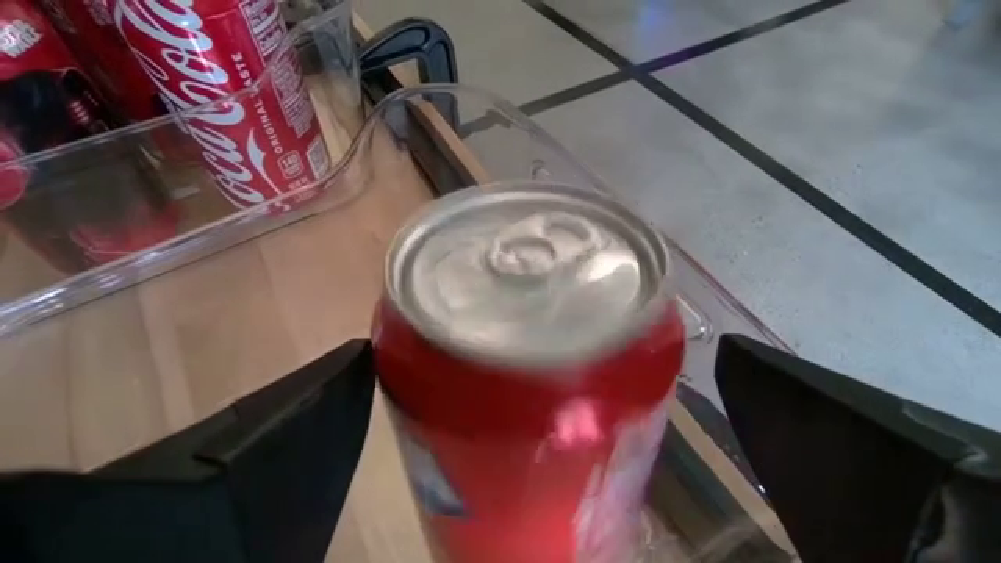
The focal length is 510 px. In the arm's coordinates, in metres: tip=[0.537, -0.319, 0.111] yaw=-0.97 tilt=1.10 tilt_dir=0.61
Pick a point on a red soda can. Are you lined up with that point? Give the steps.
Red soda can: at (529, 268)
Where the gripper would land, going straight down: (548, 368)
Offset right in the picture ≈ -0.005 m
Offset up in the picture ≈ 0.006 m
Picture right, in the arm's axes = (cos(yaw), sin(yaw)) = (cos(-0.97), sin(-0.97)) = (0.565, -0.825)
Picture up, in the arm's axes = (-sin(yaw), cos(yaw)) = (0.825, 0.565)
Move = offset right * picture right + offset up * picture up = -0.005 * (0.565, -0.825) + 0.006 * (0.825, 0.565) = (0.002, 0.008) m
Goal = tip + move = (0.537, -0.319) + (0.002, 0.008) = (0.539, -0.311) m
Length of the move = sqrt(0.002^2 + 0.008^2) = 0.008 m
Lined up (within 0.02 m)? 0.008 < 0.02, so yes
